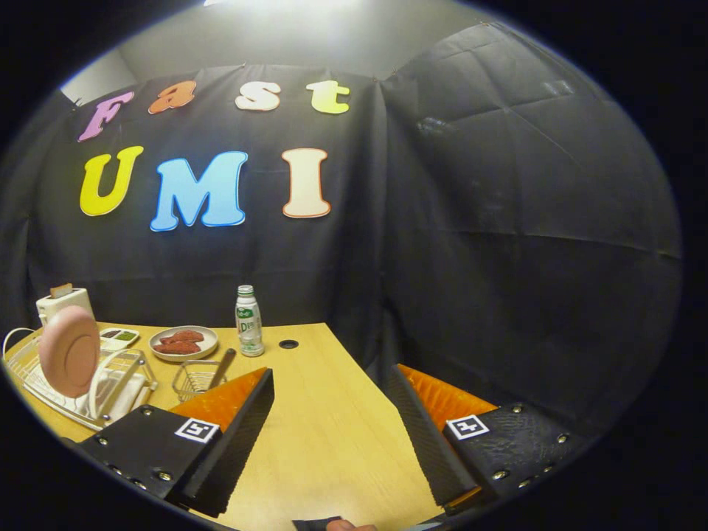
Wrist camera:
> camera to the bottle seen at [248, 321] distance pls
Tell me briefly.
Maybe 0.513 meters.
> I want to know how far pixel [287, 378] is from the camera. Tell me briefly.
Roughly 0.428 meters from the viewpoint.
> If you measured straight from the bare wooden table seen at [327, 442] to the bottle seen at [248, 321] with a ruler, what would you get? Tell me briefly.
About 0.362 meters.
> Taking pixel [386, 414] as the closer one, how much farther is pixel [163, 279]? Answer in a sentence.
I'd say 0.302 meters.
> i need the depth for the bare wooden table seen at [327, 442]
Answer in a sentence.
I'd estimate 0.258 meters.
